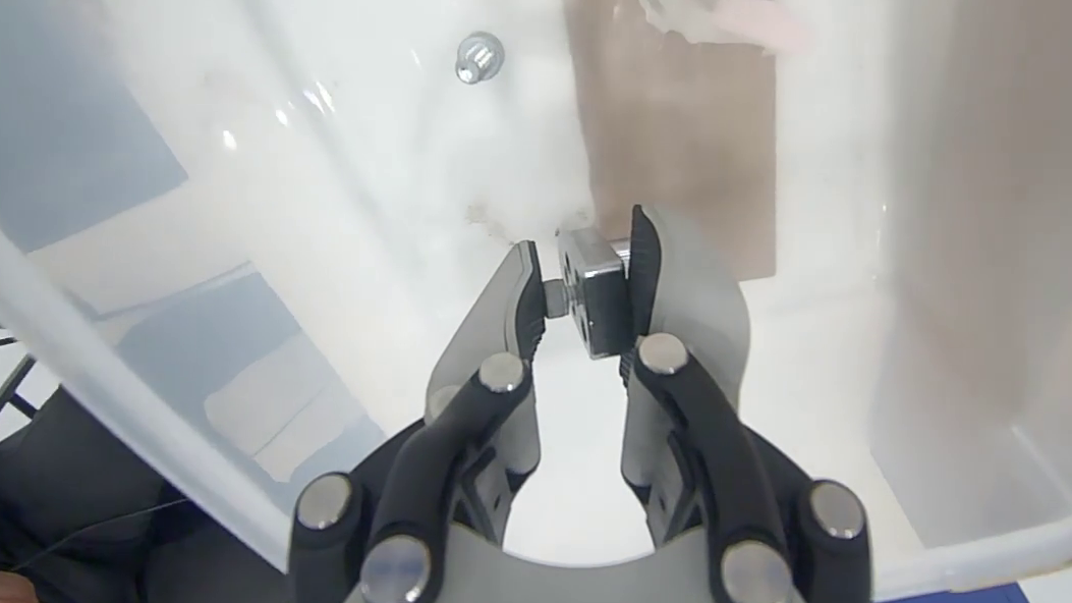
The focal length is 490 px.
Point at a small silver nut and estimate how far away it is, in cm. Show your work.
Location: (481, 58)
Edge pixels: (479, 32), (479, 81)
Apparent span = 81 − 32 = 49 px
True span ≈ 1.4 cm
Depth = focal length × true span / apparent span = 490 × 1.4 / 49 = 14.0 cm
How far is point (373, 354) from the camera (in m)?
0.203
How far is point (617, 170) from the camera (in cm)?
16.2
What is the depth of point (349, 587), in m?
0.062
